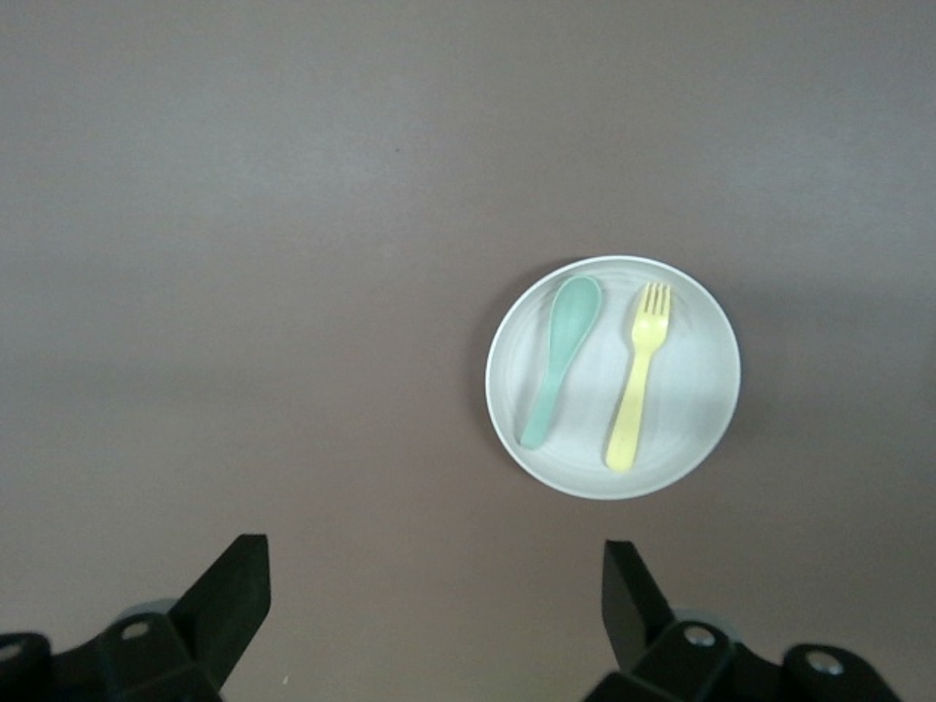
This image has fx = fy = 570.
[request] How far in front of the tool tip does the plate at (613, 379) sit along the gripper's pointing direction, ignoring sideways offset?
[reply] 31 cm
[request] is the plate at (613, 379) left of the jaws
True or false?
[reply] false
